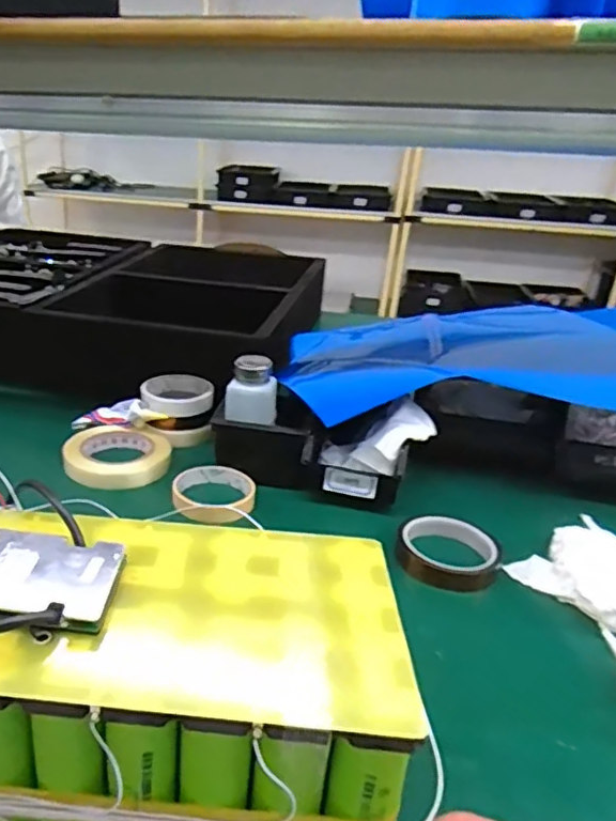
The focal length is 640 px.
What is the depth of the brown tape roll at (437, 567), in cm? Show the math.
Opposite edges: (396, 553), (500, 553)
Real size ≈ 9.8 cm
Size in the image = 500 - 396 = 104 px
Distance from the camera = focal length · real size / size in the image = 640 · 9.8 / 104 = 60.3 cm
